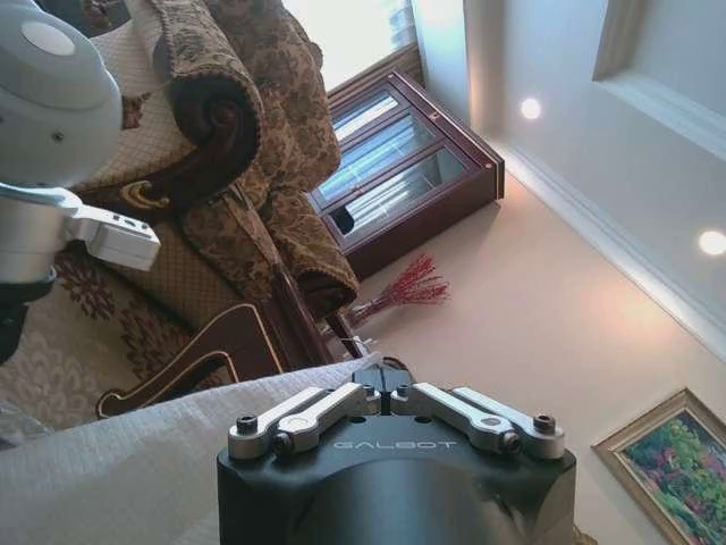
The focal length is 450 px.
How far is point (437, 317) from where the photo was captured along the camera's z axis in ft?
10.651

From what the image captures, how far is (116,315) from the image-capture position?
129.3cm

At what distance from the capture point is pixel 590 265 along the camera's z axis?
3162 mm

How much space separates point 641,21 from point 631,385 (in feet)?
6.836

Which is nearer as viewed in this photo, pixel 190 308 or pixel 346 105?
pixel 190 308

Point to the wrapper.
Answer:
(135, 470)

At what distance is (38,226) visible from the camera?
269 mm

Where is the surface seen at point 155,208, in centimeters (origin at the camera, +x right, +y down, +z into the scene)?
(-55.4, -18.5, 121.6)

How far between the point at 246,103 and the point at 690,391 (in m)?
2.897

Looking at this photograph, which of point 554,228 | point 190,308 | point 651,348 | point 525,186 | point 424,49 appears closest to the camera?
point 190,308

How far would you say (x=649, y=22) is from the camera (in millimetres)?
2354

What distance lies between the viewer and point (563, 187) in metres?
3.524

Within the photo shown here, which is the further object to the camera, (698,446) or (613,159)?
(613,159)

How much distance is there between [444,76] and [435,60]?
165 millimetres

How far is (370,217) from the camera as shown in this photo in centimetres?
345.4

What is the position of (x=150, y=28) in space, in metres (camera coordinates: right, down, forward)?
(-0.565, -0.674, 1.201)

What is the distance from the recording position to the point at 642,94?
2527mm

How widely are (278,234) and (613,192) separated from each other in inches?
97.68
